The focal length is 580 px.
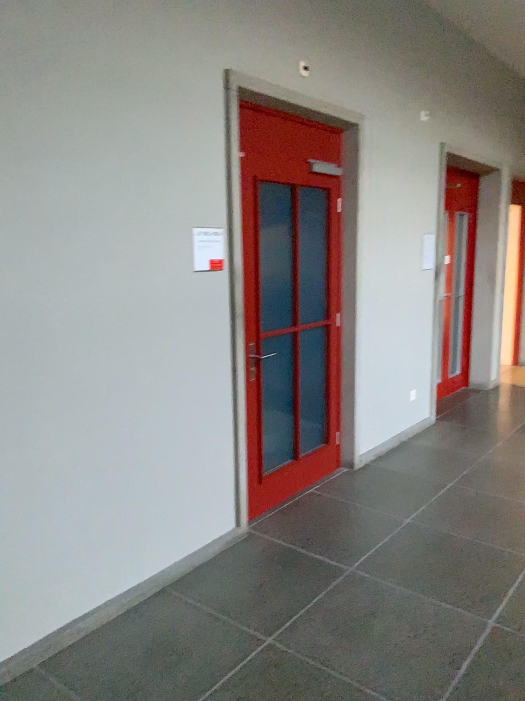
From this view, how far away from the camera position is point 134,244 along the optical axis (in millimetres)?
2557

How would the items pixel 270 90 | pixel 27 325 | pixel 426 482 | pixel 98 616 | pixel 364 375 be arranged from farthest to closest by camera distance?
1. pixel 364 375
2. pixel 426 482
3. pixel 270 90
4. pixel 98 616
5. pixel 27 325

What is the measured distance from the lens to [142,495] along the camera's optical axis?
272cm

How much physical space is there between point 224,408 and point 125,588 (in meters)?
1.01

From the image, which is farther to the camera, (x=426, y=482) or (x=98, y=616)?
(x=426, y=482)

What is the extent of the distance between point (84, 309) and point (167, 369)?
55 cm

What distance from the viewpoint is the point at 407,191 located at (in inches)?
189

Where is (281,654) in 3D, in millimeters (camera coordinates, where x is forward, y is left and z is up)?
(2326, -81, -1246)

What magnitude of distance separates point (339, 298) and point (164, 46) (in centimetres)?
202

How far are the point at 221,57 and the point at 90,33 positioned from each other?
2.59 ft

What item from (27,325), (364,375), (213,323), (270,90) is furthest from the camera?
(364,375)

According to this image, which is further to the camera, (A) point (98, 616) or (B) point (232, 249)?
(B) point (232, 249)

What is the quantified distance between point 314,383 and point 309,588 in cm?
178

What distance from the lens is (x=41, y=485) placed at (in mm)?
2289

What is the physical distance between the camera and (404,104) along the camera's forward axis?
4.62 meters

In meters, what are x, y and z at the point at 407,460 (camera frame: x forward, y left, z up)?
(4.49, -1.13, -0.91)

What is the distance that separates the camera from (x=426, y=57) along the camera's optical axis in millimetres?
4949

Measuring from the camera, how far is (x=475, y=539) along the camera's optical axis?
3.25 m

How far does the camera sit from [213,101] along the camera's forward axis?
9.47ft

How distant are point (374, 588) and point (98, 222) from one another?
2107 mm

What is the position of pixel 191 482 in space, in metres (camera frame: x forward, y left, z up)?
(3.00, 0.36, -0.72)

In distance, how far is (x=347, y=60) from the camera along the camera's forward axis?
3.87 metres
